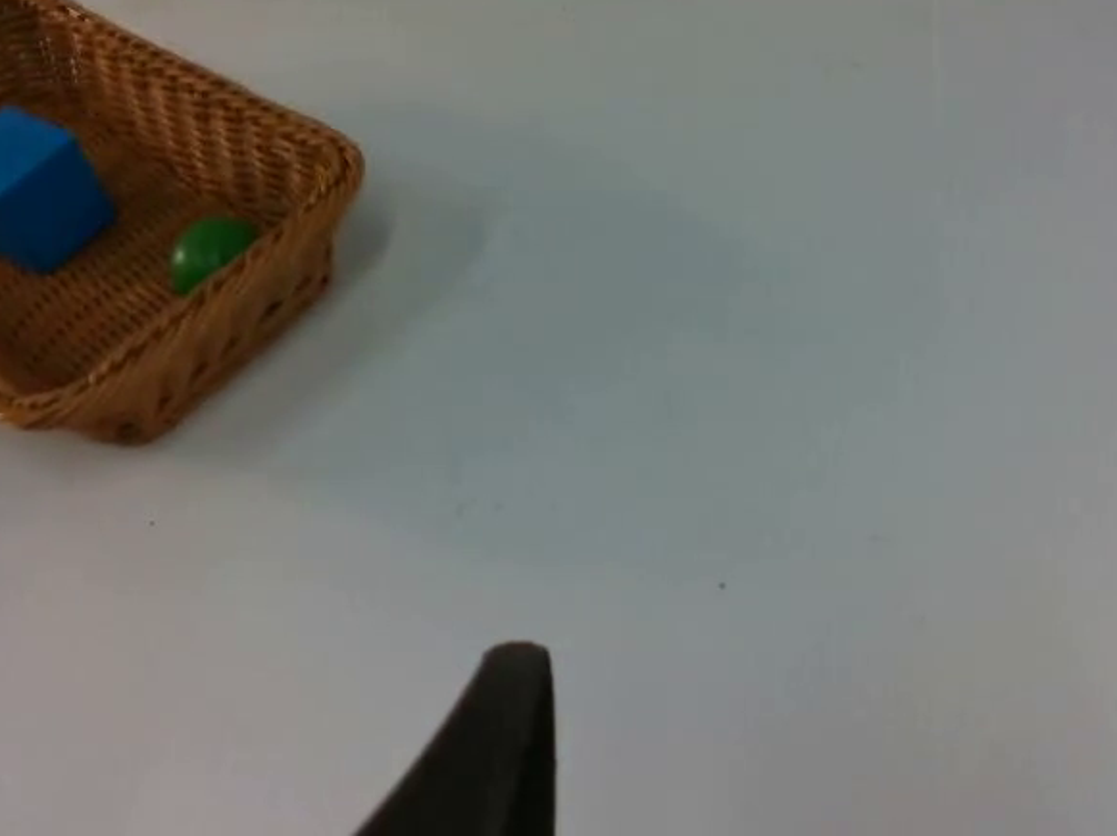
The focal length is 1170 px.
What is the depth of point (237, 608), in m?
0.46
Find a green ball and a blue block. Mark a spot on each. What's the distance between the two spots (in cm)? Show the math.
Green ball: at (210, 245), depth ~ 51.9 cm
Blue block: at (52, 206), depth ~ 55.4 cm
Difference across the image ~ 8.8 cm
Depth difference = 55.4 - 51.9 = 3.5 cm
Total distance = sqrt(difference across the image**2 + depth difference**2) = sqrt(8.8**2 + 3.5**2) = 9.5 cm
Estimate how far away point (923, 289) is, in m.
0.54
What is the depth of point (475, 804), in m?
0.09
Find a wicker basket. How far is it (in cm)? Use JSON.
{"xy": [60, 56], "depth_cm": 63.5}
